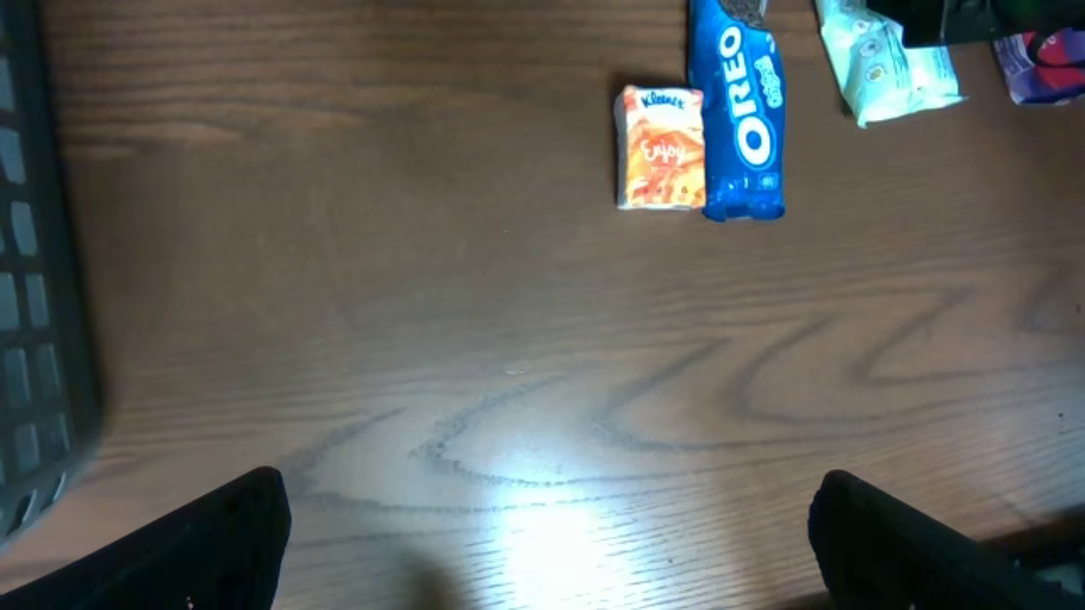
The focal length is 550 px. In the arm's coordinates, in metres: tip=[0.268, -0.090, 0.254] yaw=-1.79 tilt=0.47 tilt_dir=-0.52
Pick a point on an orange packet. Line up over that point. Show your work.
Orange packet: pixel (656, 112)
Spot straight below the gripper: (482, 352)
Gap right in the picture ≈ 0.104 m
Gap up in the picture ≈ 0.150 m
Picture right, in the arm's axes = (cos(yaw), sin(yaw)) = (cos(-1.79), sin(-1.79)) = (-0.217, -0.976)
Picture up, in the arm's axes = (-sin(yaw), cos(yaw)) = (0.976, -0.217)
Move = gap right × picture right + gap up × picture up = 0.104 × (-0.217, -0.976) + 0.150 × (0.976, -0.217) = (0.124, -0.134) m
Target = tip + move = (0.268, -0.090) + (0.124, -0.134) = (0.392, -0.224) m
Length of the move = √(0.124² + (-0.134)²) = 0.183 m
Already lined up (within 0.02 m)? 0.183 ≥ 0.02, so no
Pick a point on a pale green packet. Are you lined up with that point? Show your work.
Pale green packet: pixel (894, 78)
Spot straight below the gripper: (482, 352)
Gap right in the picture ≈ 0.274 m
Gap up in the picture ≈ 0.187 m
Picture right, in the arm's axes = (cos(yaw), sin(yaw)) = (cos(-1.79), sin(-1.79)) = (-0.217, -0.976)
Picture up, in the arm's axes = (-sin(yaw), cos(yaw)) = (0.976, -0.217)
Move = gap right × picture right + gap up × picture up = 0.274 × (-0.217, -0.976) + 0.187 × (0.976, -0.217) = (0.123, -0.308) m
Target = tip + move = (0.268, -0.090) + (0.123, -0.308) = (0.391, -0.398) m
Length of the move = √(0.123² + (-0.308)²) = 0.332 m
Lined up (within 0.02 m)? 0.332 ≥ 0.02, so no
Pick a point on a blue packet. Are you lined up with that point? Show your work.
Blue packet: pixel (736, 66)
Spot straight below the gripper: (482, 352)
Gap right in the picture ≈ 0.154 m
Gap up in the picture ≈ 0.180 m
Picture right, in the arm's axes = (cos(yaw), sin(yaw)) = (cos(-1.79), sin(-1.79)) = (-0.217, -0.976)
Picture up, in the arm's axes = (-sin(yaw), cos(yaw)) = (0.976, -0.217)
Move = gap right × picture right + gap up × picture up = 0.154 × (-0.217, -0.976) + 0.180 × (0.976, -0.217) = (0.142, -0.189) m
Target = tip + move = (0.268, -0.090) + (0.142, -0.189) = (0.410, -0.279) m
Length of the move = √(0.142² + (-0.189)²) = 0.236 m
Lined up (within 0.02 m)? 0.236 ≥ 0.02, so no
